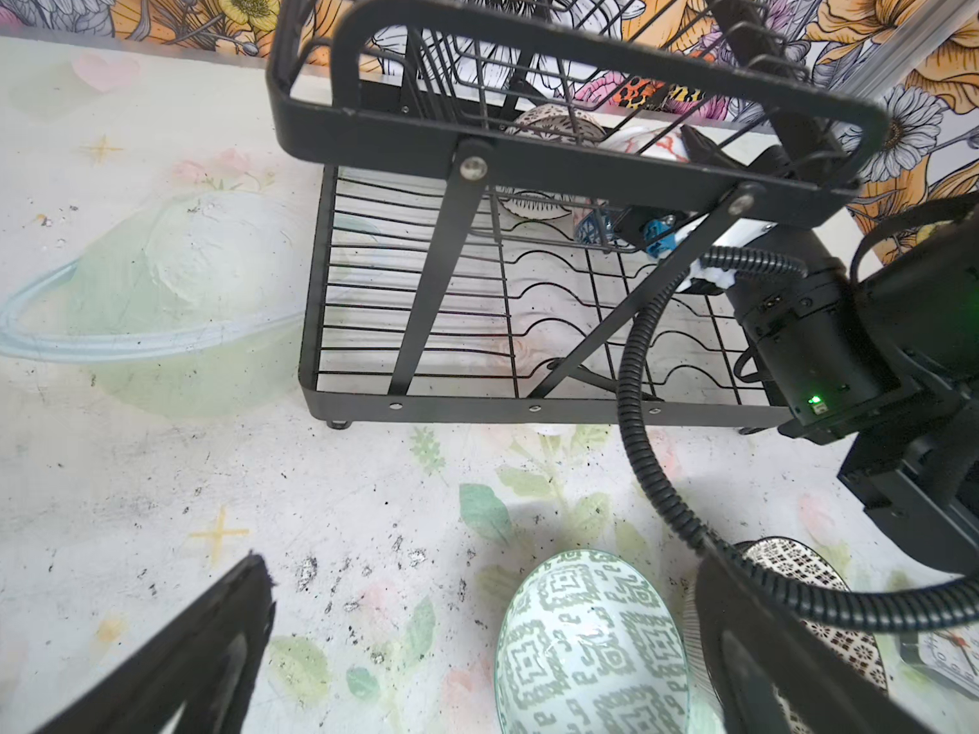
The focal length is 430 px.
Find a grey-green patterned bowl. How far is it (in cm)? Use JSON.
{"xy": [589, 644], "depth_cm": 29.2}
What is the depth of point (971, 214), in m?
0.168
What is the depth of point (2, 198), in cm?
33.0
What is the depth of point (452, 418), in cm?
31.9
